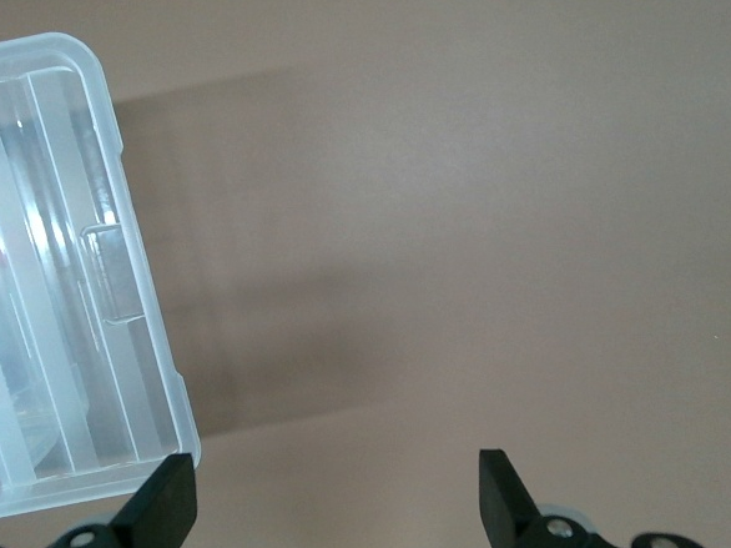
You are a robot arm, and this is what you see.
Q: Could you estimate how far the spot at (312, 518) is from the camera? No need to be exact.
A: around 63 centimeters
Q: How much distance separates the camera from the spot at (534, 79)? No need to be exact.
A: around 56 centimeters
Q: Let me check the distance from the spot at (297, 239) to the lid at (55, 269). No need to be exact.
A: around 25 centimeters
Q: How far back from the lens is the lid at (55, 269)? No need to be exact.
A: around 47 centimeters
